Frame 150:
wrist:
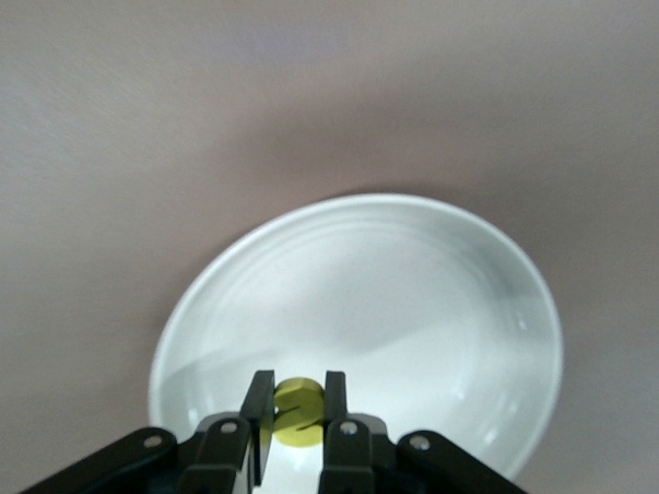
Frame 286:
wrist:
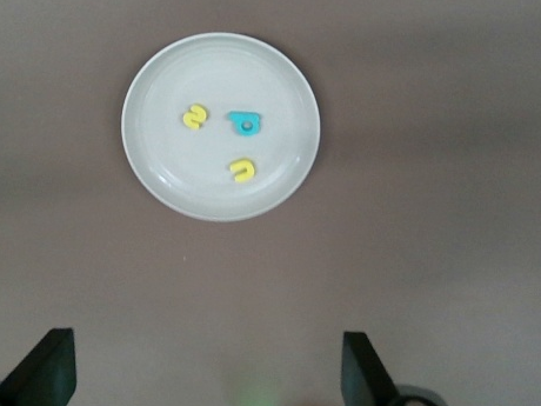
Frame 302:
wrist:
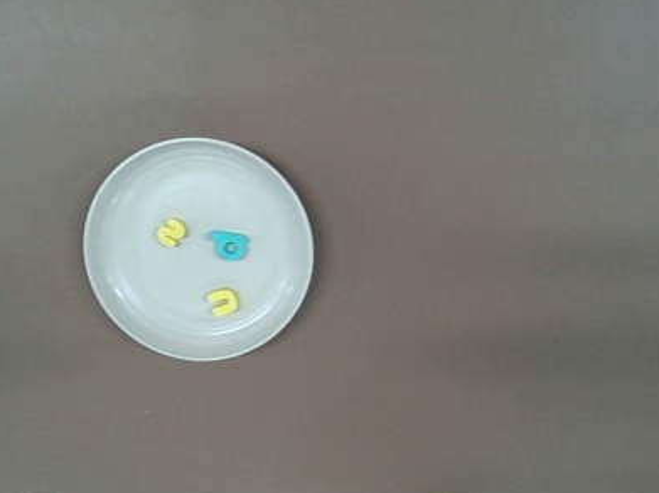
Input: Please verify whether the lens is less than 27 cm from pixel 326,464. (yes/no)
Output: no
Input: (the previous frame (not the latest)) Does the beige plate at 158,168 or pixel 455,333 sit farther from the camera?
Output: Pixel 455,333 is the farther one.
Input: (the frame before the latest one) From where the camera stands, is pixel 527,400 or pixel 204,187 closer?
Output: The closer one is pixel 204,187.
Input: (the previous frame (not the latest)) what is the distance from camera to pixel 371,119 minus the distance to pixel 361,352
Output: About 34.3 cm further away.
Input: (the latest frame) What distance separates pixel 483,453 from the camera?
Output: It's about 62.9 cm away.
